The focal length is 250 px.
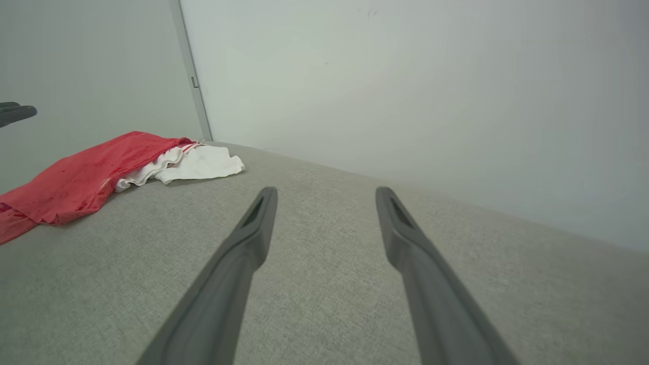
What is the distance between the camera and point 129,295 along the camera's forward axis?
7.73 inches

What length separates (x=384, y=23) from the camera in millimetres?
475

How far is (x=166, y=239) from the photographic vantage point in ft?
0.836

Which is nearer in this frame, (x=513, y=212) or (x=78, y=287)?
(x=78, y=287)

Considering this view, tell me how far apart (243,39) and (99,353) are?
2.446 ft

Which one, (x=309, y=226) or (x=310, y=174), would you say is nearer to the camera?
(x=309, y=226)

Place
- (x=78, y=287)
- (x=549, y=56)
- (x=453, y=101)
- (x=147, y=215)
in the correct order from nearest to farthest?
(x=78, y=287) < (x=147, y=215) < (x=549, y=56) < (x=453, y=101)

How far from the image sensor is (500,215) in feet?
1.003

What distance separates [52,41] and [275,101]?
55.3cm

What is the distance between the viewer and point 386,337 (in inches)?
6.51

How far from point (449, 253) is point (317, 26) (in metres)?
0.541

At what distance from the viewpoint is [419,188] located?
1.829 ft

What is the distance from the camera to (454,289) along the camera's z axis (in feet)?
0.206

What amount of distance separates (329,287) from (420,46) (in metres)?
0.456

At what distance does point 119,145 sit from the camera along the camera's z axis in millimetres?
409

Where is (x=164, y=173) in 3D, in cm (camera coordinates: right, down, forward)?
(-23.9, -1.0, 37.1)

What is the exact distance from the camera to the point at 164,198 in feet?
1.080

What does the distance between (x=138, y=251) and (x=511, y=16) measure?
0.590 meters

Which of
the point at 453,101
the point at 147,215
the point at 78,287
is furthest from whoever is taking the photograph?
the point at 453,101

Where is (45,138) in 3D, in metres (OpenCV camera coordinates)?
(-0.702, -0.105, 0.590)

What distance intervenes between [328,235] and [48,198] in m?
0.375

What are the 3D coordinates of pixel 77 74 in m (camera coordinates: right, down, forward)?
(-0.640, -0.275, 0.615)

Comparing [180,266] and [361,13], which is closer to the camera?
[180,266]
